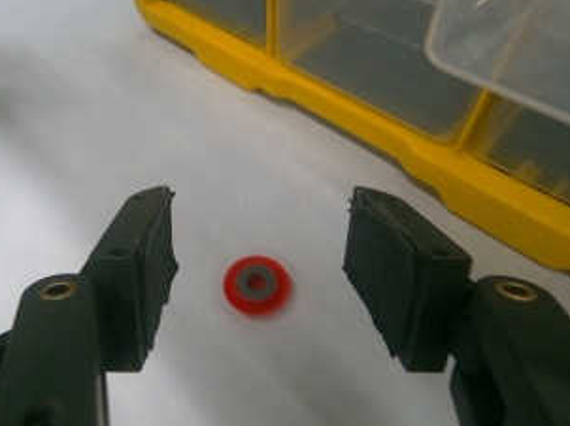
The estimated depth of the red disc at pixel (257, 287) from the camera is 18.2 centimetres.
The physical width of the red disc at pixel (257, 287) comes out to 2.9 centimetres.
